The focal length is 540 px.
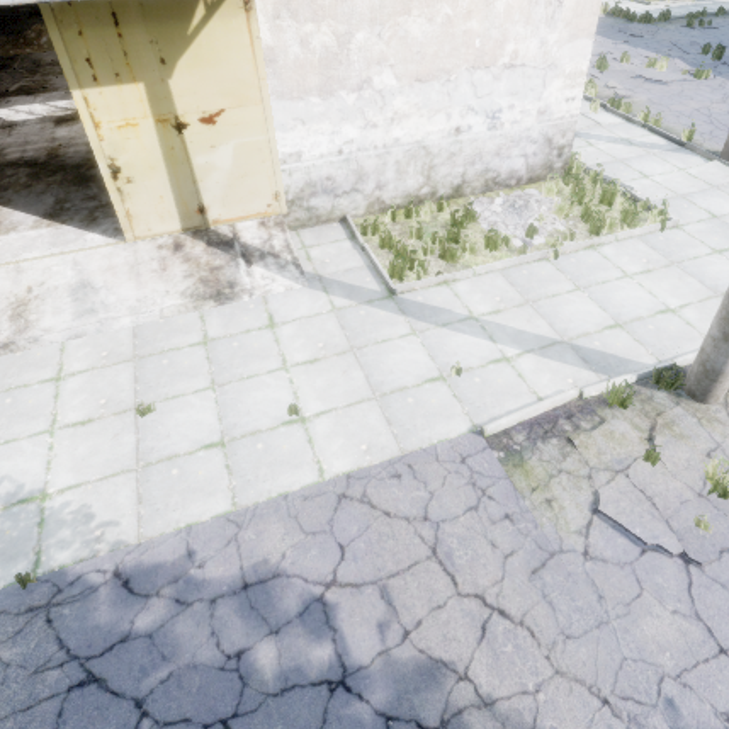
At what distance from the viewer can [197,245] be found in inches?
383

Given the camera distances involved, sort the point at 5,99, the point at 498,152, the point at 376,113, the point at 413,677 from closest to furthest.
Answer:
the point at 413,677 < the point at 376,113 < the point at 498,152 < the point at 5,99

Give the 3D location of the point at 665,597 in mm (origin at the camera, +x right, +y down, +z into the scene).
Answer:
(2930, 2230, 5329)

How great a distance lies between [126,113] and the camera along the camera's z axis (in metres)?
8.31

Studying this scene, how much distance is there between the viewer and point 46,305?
350 inches

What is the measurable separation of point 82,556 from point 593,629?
202 inches

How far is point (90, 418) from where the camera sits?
24.2 ft

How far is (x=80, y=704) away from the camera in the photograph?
16.7 ft

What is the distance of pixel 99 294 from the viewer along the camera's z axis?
9.05m

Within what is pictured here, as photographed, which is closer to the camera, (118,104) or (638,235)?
(118,104)

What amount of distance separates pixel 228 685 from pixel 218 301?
5.61 m

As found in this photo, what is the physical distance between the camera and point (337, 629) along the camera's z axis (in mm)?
5346

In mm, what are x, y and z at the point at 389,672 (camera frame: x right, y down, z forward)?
(247, 2678, 5068)

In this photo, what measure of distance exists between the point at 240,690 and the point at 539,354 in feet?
17.7

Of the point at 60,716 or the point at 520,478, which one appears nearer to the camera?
the point at 60,716

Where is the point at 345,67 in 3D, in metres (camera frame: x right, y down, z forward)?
(-0.30, -5.06, 8.80)

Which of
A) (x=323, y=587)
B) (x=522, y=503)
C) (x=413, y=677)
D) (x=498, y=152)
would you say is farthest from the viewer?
(x=498, y=152)

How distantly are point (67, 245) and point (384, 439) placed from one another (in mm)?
6883

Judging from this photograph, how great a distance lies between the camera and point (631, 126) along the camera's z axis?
545 inches

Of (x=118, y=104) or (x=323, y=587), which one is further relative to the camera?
(x=118, y=104)

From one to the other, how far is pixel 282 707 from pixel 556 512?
3252 millimetres

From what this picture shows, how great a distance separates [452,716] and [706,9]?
32.7 metres

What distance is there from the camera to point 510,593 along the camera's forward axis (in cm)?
546
